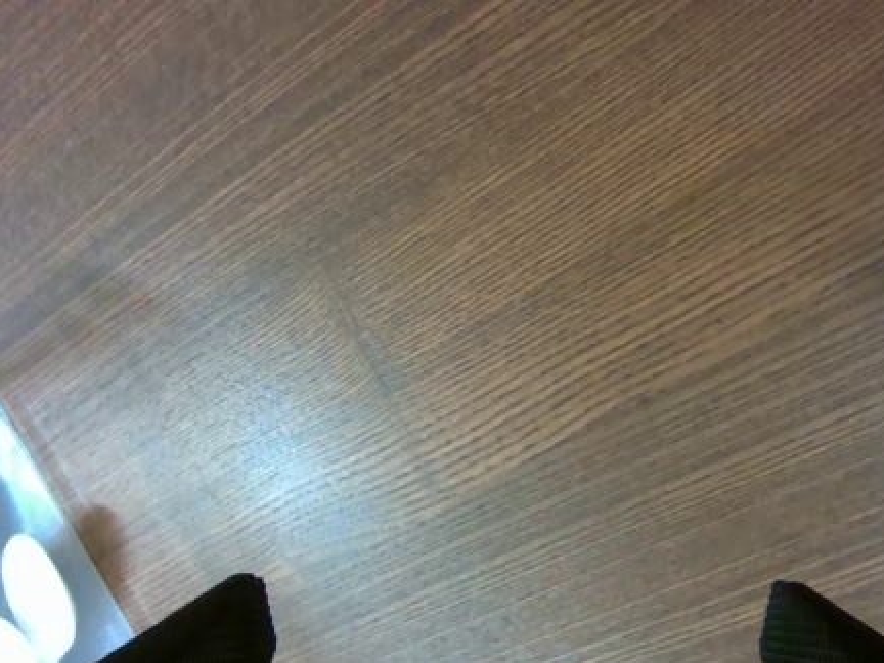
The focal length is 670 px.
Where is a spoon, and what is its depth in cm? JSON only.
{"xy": [41, 606], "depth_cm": 27.8}
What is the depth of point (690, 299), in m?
0.220
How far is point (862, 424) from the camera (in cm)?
21.3
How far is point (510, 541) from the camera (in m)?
0.246
